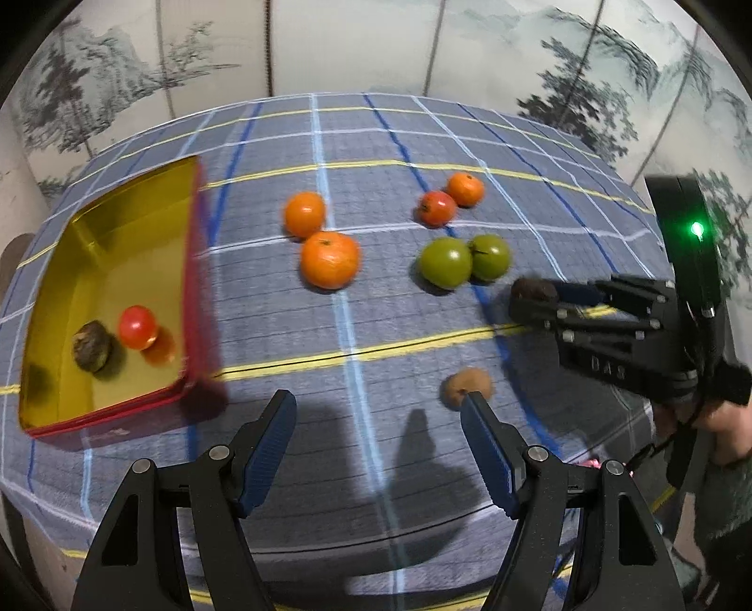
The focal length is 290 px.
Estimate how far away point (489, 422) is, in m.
0.09
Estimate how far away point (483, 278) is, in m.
0.20
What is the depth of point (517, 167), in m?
0.34
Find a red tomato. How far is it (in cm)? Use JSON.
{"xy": [137, 328], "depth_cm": 14.0}
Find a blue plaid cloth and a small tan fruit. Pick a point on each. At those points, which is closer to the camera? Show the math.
Blue plaid cloth: pixel (376, 141), depth ≈ 32.8 cm
Small tan fruit: pixel (465, 385), depth ≈ 15.1 cm
Comparison: 15.1 < 32.8
Closer: small tan fruit
